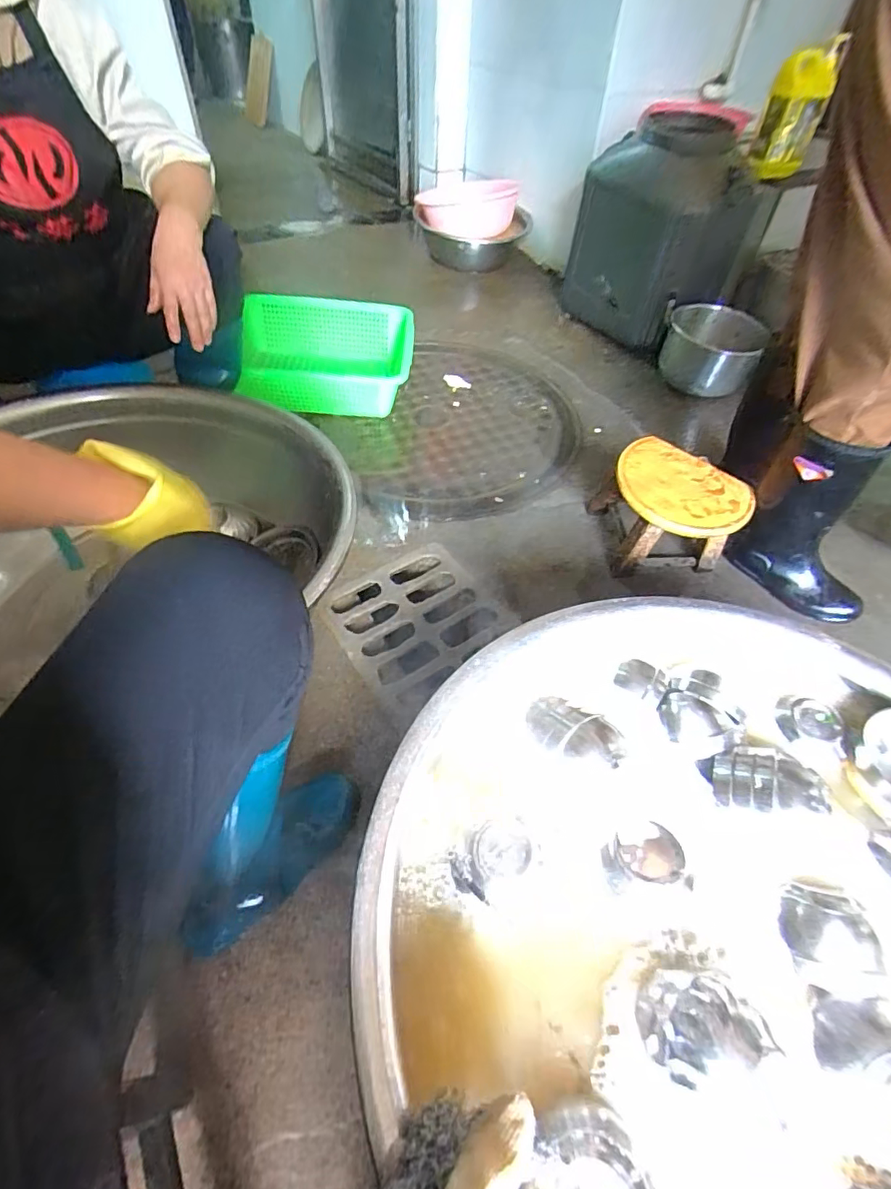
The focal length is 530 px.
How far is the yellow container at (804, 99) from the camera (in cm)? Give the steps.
Edge pixels: (836, 35), (778, 181)
True size ≈ 39.0 cm
Size in pixels = sqrt((836 - 778)^2 + (181 - 35)^2) = 157 px
Depth = focal length * true size / size in pixels = 530 * 39.0 / 157 = 131.7 cm
